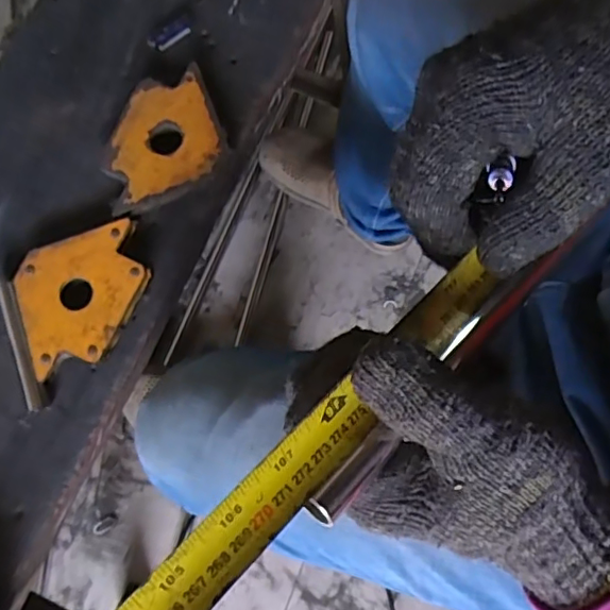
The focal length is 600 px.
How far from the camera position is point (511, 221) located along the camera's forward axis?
0.792 ft

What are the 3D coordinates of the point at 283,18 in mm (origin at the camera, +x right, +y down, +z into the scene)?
(-20, -266, 561)

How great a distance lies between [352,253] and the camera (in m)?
0.917

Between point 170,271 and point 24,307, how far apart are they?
123 millimetres

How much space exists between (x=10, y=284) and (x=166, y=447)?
9.06 inches

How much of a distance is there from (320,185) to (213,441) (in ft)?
1.853

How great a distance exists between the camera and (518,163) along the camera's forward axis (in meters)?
0.242

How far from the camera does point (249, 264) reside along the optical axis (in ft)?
3.046

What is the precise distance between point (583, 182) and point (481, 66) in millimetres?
57

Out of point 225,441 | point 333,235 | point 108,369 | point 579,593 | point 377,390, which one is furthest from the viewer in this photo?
point 333,235

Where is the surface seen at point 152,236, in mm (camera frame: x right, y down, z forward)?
(-134, -60, 532)

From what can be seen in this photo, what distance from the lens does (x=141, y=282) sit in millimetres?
504

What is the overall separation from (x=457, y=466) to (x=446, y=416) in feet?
0.076

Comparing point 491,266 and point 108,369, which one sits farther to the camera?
point 108,369

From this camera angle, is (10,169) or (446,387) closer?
(446,387)

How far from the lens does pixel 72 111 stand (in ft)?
1.798

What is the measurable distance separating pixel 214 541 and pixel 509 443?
0.110 metres

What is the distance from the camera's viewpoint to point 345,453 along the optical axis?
8.62 inches

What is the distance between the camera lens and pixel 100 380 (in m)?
0.510

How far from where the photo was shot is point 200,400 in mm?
379

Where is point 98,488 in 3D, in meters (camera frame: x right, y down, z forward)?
(-0.300, 0.267, 0.877)

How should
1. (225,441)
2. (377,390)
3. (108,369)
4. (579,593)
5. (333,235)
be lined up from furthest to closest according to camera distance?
(333,235) → (108,369) → (225,441) → (579,593) → (377,390)

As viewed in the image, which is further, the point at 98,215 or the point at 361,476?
the point at 98,215
